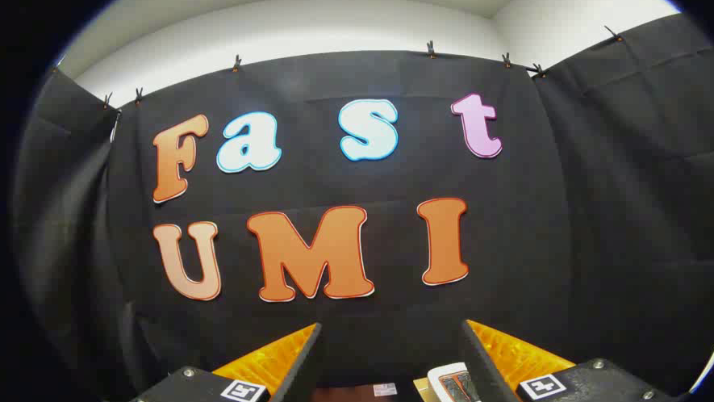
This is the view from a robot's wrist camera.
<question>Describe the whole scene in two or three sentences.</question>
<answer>A wide-angle view shows black cloth hung up with clips in front of a pale wall, with large colourful cut-out letters on it reading "Fast UMI". Two gripper fingers with orange-yellow sides and black-and-white square markers reach in from the bottom of the view. Part of a white-edged object with an orange and dark pattern shows between them.</answer>
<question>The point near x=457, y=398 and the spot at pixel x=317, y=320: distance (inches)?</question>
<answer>19.2 inches</answer>
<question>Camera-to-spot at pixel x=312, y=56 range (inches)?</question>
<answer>35.6 inches</answer>
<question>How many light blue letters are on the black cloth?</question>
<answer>There are two light blue letters.</answer>
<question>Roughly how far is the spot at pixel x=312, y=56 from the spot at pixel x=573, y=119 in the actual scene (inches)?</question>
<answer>44.7 inches</answer>
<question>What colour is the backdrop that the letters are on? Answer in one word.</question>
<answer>Black</answer>
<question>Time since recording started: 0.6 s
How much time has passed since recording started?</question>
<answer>0.6 s has passed since recording started.</answer>
